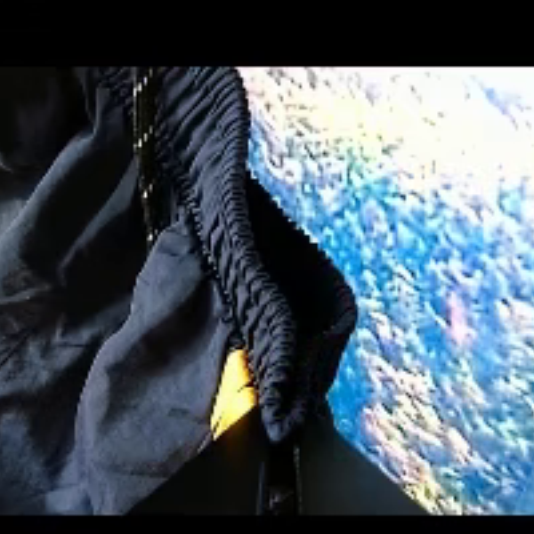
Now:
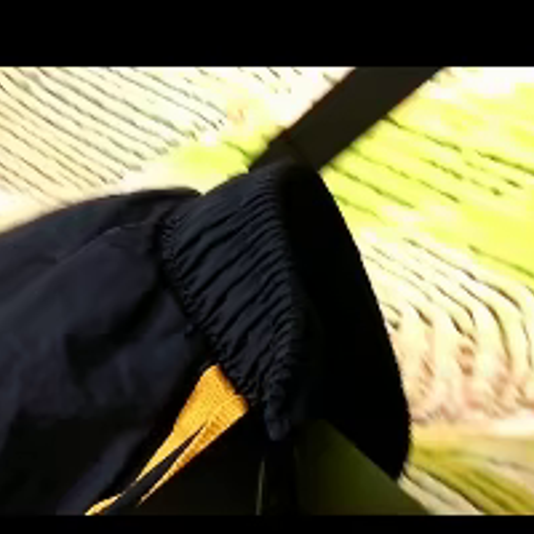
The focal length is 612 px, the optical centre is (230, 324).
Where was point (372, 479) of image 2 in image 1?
on the gripper
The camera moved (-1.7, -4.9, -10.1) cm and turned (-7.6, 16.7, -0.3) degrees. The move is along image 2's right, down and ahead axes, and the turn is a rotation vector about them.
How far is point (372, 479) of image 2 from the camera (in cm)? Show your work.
In image 1: it moves with the camera, so can't triangulate
Estimated depth ≈ 11.6 cm
